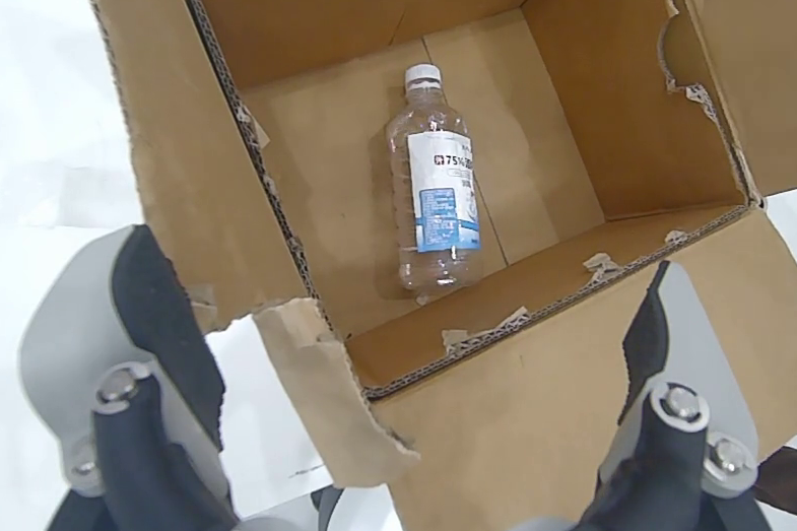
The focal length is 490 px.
How wide is the bottle where the fingers would close on it?
A: 6.2 cm B: 3.1 cm
A
How far away does the bottle sit from the point where this was shot?
A: 36.8 cm B: 22.7 cm
A
Estimate the physical length of the bottle from the picture.
A: 18.7 cm B: 5.5 cm C: 10.1 cm
A
